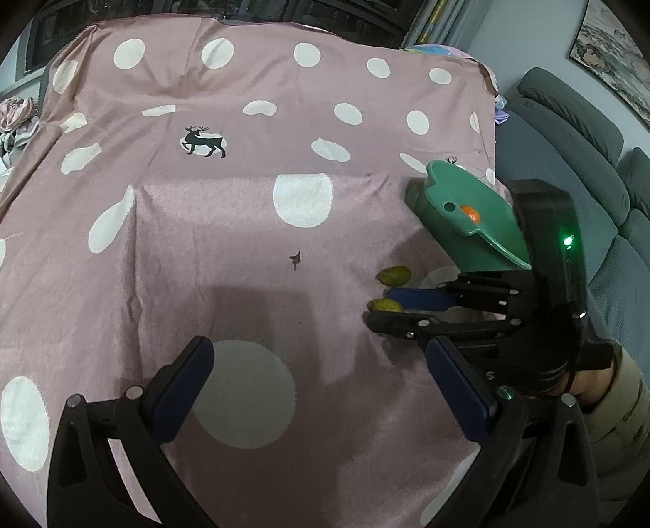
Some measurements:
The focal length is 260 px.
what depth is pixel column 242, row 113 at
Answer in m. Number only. 0.396
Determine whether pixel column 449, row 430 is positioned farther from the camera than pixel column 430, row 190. No
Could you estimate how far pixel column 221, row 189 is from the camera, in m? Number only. 0.209
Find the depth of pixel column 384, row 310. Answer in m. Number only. 0.188
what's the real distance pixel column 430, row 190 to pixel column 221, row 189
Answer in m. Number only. 0.205
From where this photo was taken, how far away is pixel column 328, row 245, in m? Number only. 0.241
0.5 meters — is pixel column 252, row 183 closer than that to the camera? Yes
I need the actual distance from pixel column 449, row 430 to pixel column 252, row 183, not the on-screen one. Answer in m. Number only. 0.265
